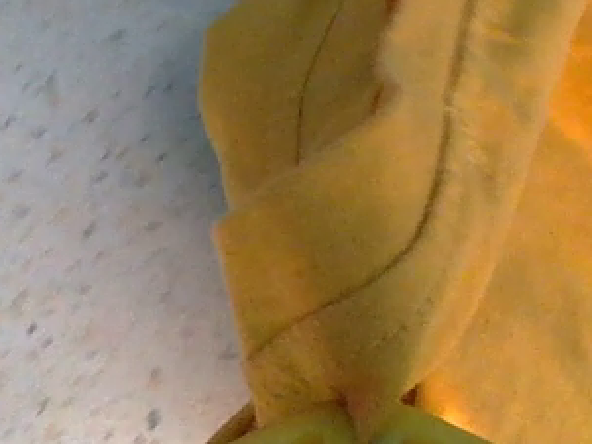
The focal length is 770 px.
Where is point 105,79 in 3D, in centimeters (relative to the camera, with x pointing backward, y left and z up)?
(-21.1, 5.2, 3.9)

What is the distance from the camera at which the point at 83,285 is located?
21.1 cm

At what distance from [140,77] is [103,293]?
0.197ft

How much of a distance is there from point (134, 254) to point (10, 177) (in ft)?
0.124

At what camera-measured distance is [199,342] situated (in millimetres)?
222

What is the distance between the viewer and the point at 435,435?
3.21 inches

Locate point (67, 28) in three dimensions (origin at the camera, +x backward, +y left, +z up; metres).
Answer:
(-0.207, 0.061, 0.052)

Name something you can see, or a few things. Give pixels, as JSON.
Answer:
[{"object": "yellow t-shirt", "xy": [551, 130]}]

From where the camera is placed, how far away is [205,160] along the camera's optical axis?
8.71 inches

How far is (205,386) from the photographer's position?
0.223m

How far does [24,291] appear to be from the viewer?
0.206 m

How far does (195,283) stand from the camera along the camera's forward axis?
0.222 metres

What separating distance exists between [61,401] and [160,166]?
0.068 m

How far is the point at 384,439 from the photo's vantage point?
0.267 ft

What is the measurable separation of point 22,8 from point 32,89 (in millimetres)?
21
